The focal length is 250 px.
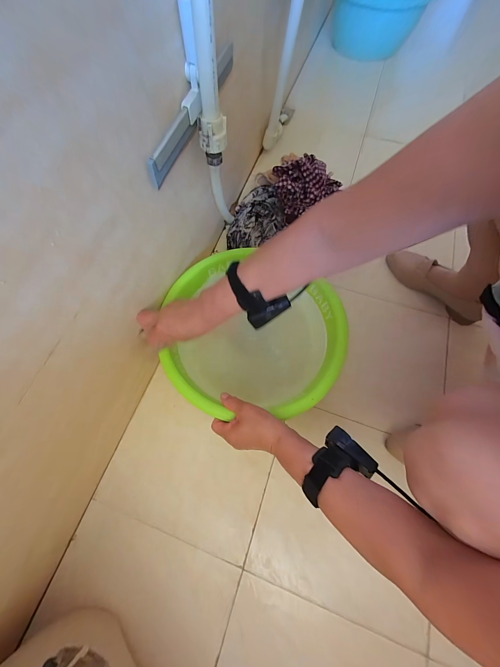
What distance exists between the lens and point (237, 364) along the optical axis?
543mm

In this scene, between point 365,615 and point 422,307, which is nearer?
point 365,615

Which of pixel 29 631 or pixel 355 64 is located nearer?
pixel 29 631

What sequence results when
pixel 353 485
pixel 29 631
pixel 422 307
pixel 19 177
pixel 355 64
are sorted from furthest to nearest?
pixel 355 64, pixel 422 307, pixel 29 631, pixel 353 485, pixel 19 177

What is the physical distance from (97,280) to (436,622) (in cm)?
46.0

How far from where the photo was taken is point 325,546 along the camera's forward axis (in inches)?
18.30

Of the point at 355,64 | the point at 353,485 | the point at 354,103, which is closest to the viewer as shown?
the point at 353,485

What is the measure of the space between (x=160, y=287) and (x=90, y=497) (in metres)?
0.412

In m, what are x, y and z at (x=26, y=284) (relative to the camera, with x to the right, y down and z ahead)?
(-0.210, -0.047, 0.228)

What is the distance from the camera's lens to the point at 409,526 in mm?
256

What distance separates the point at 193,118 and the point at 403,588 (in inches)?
23.90

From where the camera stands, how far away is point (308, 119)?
120.9cm

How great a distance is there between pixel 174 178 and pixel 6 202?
285mm

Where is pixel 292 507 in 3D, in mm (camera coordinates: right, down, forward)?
(78, 321, 483)

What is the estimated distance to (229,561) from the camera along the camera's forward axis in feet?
1.477

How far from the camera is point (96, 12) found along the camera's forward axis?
0.228 metres

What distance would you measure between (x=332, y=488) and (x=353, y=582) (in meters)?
0.289

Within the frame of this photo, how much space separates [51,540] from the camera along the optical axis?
42.5 centimetres

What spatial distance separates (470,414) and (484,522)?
0.081m

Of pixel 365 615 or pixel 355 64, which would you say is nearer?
pixel 365 615

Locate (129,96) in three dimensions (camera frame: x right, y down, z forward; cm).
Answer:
(-14.3, -28.1, 28.7)

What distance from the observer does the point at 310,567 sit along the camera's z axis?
17.83 inches

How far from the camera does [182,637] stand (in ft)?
1.364
